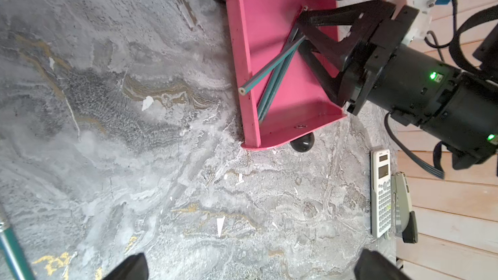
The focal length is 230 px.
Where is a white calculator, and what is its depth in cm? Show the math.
Position in the image: (380, 157)
Opposite edges: (379, 150), (381, 234)
Apparent span = √((381 - 379)² + (234 - 150)²) = 84 px
Physical span ≈ 16.7 cm
Depth = focal length · physical span / apparent span = 230 · 16.7 / 84 = 45.7 cm
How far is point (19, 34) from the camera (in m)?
0.136
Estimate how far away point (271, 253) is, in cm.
27.7
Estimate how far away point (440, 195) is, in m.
0.561
